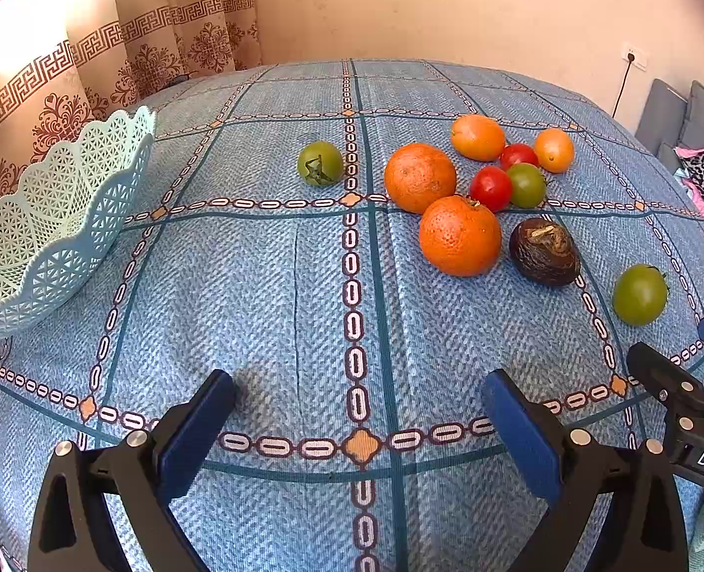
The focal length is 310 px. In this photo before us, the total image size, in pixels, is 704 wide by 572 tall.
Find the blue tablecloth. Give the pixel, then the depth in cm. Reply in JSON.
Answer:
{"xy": [260, 286], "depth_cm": 13.9}

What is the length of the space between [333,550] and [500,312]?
0.12m

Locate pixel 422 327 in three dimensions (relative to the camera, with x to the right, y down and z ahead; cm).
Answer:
(3.0, 1.7, 12.5)

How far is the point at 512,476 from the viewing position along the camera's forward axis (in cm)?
8.5

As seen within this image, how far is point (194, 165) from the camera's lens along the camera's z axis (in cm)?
20.3

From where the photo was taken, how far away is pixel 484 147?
7.36 inches

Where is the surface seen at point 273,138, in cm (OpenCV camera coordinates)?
(-6.3, -11.8, 22.1)

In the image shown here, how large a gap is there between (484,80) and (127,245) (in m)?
0.47

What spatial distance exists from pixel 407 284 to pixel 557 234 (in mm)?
79

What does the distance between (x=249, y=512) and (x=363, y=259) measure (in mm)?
120

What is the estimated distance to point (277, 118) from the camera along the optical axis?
0.800 feet

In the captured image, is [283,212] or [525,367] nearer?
[525,367]

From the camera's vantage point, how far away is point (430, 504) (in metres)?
0.08

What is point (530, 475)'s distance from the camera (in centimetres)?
6.3

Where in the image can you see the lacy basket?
(37, 225)

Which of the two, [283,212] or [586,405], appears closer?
[586,405]

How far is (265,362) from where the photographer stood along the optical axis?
0.384ft

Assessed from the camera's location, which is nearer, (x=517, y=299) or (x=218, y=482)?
(x=218, y=482)

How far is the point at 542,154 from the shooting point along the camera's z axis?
0.620 ft
